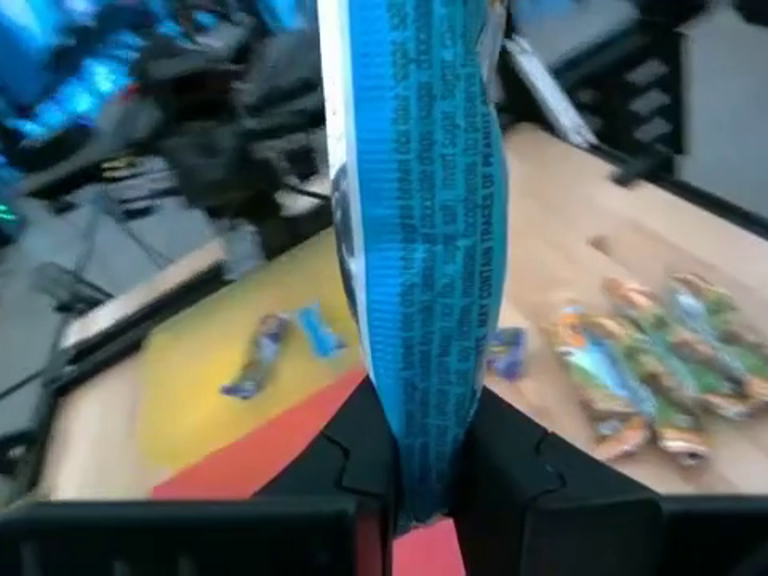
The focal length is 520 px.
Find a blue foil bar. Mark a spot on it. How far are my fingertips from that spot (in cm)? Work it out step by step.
Where the fingertips would meet: pixel (410, 384), depth ≈ 11.0 cm
Blue foil bar: pixel (415, 240), depth ≈ 6.4 cm
Forward = object depth - fingertip depth = 6.4 - 11.0 = -4.6 cm
Right of the fingertips ≈ -0.4 cm
Down from the fingertips ≈ -2.6 cm
Total distance = √(forward² + right² + down²) = √((-4.6)² + (-0.4)² + (-2.6)²) = 5.3 cm
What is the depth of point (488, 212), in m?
0.06
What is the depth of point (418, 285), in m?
0.07
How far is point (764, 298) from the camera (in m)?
0.38
